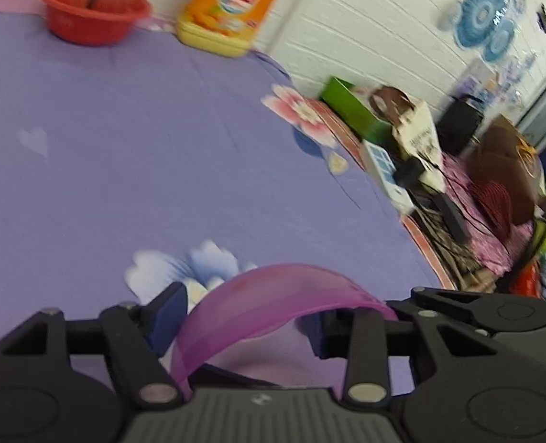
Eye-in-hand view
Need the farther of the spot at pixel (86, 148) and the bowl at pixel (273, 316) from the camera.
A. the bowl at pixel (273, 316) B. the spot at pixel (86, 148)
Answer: B.
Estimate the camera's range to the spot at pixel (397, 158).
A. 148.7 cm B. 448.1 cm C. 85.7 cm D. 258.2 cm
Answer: C.
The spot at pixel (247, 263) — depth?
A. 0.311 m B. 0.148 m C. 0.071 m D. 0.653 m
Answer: A.
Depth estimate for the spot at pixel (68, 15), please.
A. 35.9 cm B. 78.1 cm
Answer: A.
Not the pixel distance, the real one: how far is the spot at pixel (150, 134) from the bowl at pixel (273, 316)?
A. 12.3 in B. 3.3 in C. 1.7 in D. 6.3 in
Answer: A.
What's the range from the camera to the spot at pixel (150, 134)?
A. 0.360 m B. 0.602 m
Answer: A.
